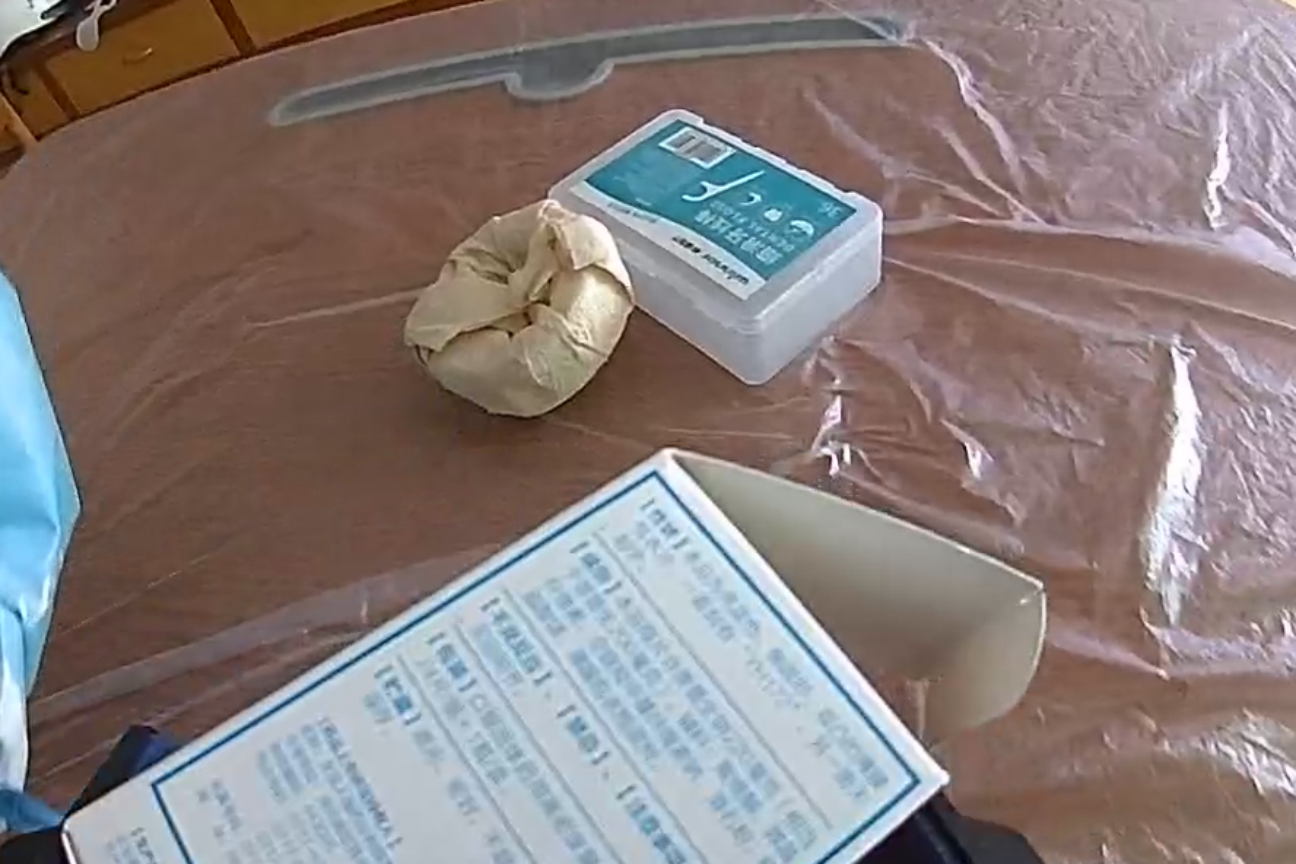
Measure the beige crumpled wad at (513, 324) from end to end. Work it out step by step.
Real size: about 5.6 cm
Edges: (456, 396), (597, 221)
Size in pixels = sqrt((597 - 456)^2 + (396 - 221)^2) = 225 px
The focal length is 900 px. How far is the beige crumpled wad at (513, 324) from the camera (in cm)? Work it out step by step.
Distance from the camera = focal length * real size / size in pixels = 900 * 5.6 / 225 = 22.4 cm
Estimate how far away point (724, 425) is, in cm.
21.5
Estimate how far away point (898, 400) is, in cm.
20.5
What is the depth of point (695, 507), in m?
0.099
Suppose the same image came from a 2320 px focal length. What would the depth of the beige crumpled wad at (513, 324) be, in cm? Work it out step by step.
Distance from the camera = focal length * real size / size in pixels = 2320 * 5.6 / 225 = 57.7 cm
